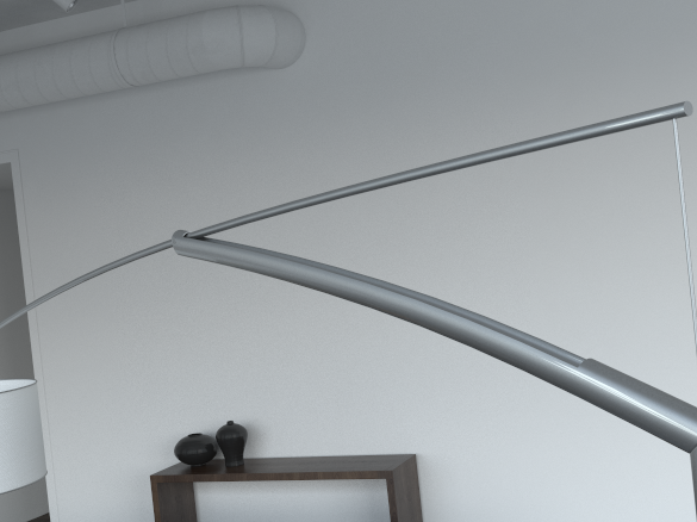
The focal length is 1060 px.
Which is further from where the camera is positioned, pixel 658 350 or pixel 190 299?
pixel 190 299

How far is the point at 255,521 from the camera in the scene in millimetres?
5814

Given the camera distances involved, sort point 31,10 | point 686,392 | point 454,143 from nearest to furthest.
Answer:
1. point 686,392
2. point 454,143
3. point 31,10

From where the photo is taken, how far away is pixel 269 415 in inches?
227

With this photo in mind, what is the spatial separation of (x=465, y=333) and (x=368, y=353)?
15.5ft

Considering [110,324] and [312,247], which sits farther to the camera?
[110,324]

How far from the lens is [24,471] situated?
215 cm

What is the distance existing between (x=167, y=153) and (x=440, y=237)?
1649 millimetres

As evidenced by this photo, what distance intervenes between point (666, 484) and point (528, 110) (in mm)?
1898

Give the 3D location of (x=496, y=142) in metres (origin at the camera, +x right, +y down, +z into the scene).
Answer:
(0.73, -0.58, 5.25)

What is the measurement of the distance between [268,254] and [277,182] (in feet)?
15.1

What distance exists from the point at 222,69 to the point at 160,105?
1.97ft

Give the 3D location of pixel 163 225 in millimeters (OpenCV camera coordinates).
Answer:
(-1045, -199, 5940)

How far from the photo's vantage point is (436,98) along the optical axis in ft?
17.5

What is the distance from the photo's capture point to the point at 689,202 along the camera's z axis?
4945 mm

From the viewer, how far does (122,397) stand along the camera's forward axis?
609 centimetres

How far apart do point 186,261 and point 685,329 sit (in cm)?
266

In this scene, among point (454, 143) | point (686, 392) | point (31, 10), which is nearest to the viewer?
point (686, 392)

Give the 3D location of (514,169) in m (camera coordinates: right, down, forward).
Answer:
(0.81, -0.45, 5.22)

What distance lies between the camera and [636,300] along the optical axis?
5047mm

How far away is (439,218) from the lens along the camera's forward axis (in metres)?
5.37

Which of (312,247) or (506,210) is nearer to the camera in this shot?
(506,210)

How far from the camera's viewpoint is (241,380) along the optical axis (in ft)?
19.1
